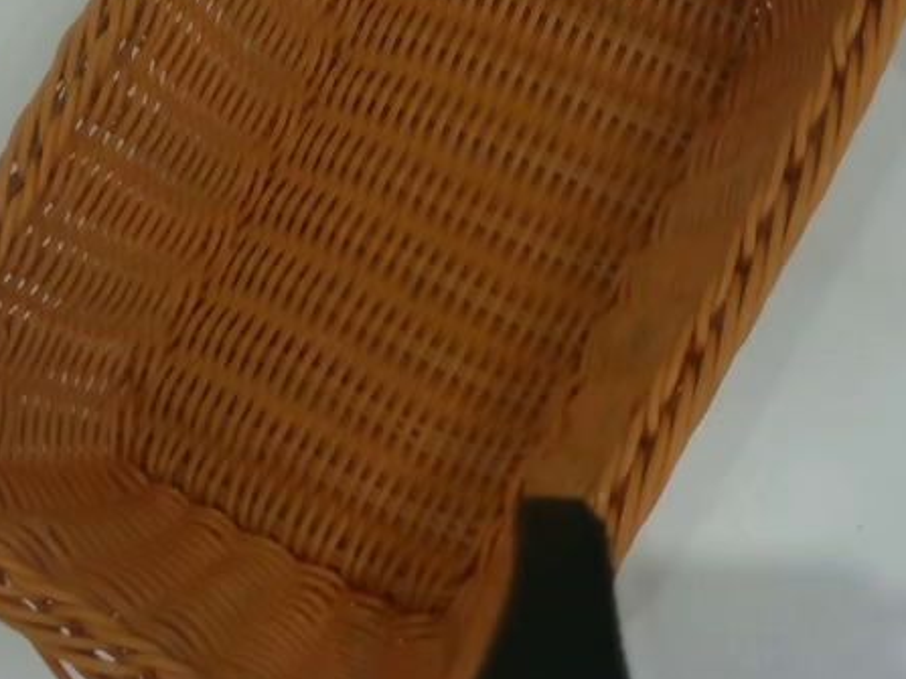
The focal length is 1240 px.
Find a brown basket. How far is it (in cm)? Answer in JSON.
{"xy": [410, 177], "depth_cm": 40.6}
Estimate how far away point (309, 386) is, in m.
0.397
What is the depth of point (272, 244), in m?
0.413
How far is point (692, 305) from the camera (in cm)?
30.7
